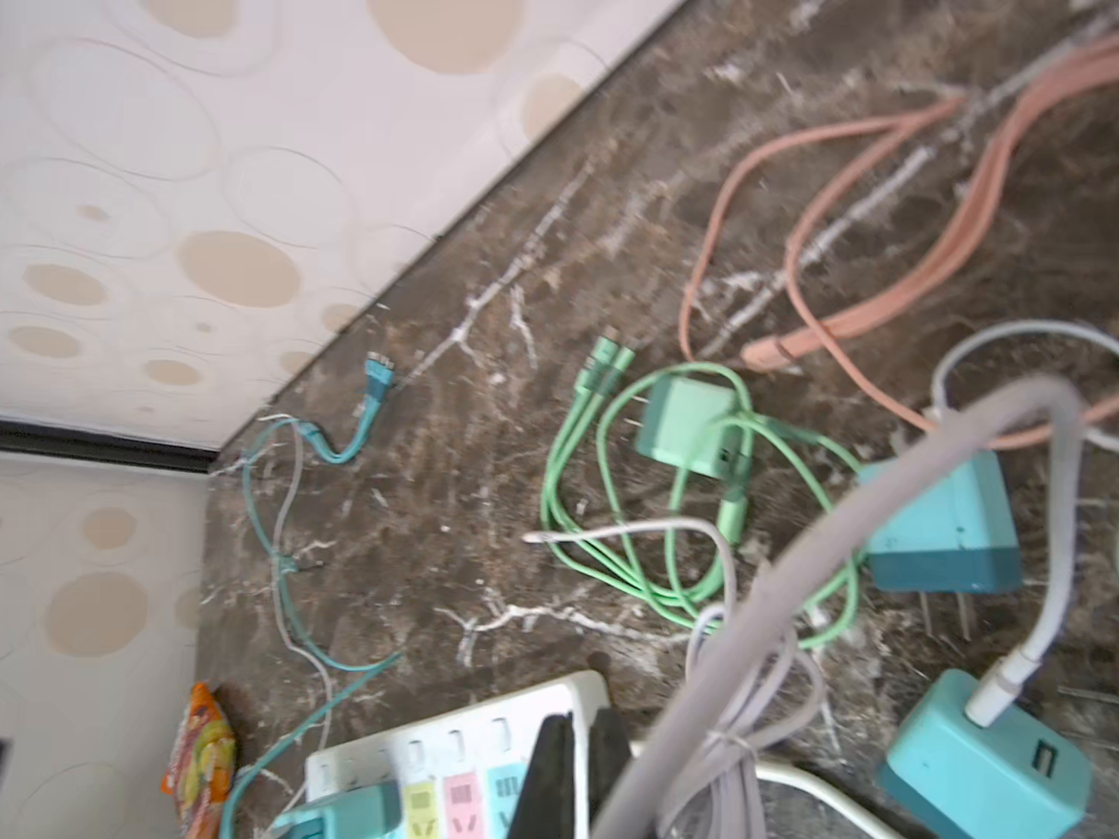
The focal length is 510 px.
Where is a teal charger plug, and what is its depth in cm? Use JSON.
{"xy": [995, 786], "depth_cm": 15.1}
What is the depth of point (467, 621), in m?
0.365
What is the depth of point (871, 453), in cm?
21.9
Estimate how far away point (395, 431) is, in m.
0.463
